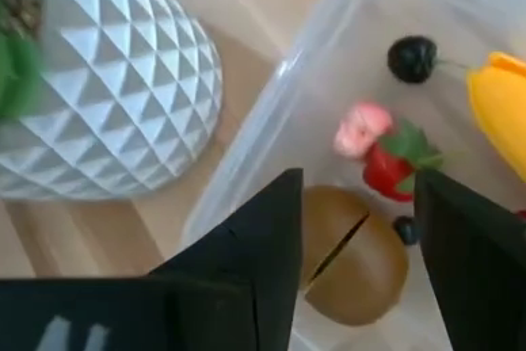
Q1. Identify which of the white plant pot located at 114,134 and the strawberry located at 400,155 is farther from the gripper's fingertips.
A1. white plant pot

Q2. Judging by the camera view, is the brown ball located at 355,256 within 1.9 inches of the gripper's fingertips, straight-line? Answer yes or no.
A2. no

